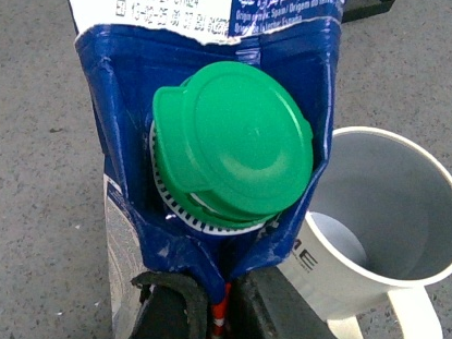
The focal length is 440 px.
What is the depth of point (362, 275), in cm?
17.9
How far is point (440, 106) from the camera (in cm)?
36.7
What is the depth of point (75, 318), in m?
0.256
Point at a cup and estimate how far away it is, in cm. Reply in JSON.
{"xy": [389, 208], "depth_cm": 24.6}
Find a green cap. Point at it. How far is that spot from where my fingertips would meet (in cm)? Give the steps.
Where the fingertips would meet: pixel (208, 251), depth ≈ 10.2 cm
Green cap: pixel (235, 146), depth ≈ 7.6 cm
Forward = object depth − fingertip depth = 7.6 − 10.2 = -2.6 cm
Right of the fingertips ≈ 0.2 cm
Down from the fingertips ≈ -2.4 cm
Distance = √(forward² + right² + down²) = √((-2.6)² + 0.2² + (-2.4)²) = 3.5 cm
